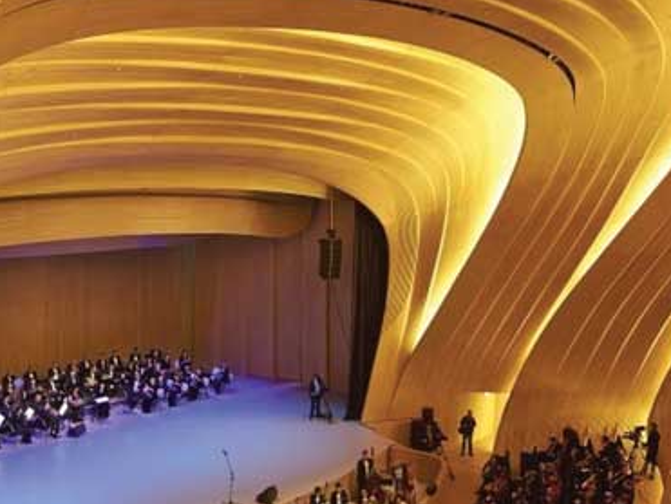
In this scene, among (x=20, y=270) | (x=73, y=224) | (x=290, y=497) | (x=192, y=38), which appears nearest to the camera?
(x=192, y=38)

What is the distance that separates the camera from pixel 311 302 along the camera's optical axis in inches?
978

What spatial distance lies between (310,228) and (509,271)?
7.92 metres

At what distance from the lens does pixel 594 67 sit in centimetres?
1265

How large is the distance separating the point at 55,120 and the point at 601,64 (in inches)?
304

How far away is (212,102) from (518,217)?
17.9 ft

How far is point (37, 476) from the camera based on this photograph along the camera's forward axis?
1701cm

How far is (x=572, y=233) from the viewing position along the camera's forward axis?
1641cm

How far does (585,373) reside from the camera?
60.4 ft

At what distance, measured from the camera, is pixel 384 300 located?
2248 cm

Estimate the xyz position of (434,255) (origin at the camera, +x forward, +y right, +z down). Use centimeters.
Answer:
(2013, 204, 6)

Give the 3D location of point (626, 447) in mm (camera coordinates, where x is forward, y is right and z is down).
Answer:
(18099, 5328, 3552)

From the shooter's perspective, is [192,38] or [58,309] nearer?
[192,38]

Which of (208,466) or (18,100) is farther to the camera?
(208,466)

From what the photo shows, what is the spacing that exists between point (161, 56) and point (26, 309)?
509 inches

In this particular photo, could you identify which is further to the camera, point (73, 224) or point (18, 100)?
point (73, 224)

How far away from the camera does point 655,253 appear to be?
15.7 metres

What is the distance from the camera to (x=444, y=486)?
17.5 metres

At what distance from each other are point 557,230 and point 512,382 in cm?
450

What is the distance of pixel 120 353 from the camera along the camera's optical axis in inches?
1019

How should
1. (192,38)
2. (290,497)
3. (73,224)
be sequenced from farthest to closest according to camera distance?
(73,224), (290,497), (192,38)

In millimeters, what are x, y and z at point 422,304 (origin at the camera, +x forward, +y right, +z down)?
(20777, 1836, 1088)

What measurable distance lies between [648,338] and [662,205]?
411 centimetres
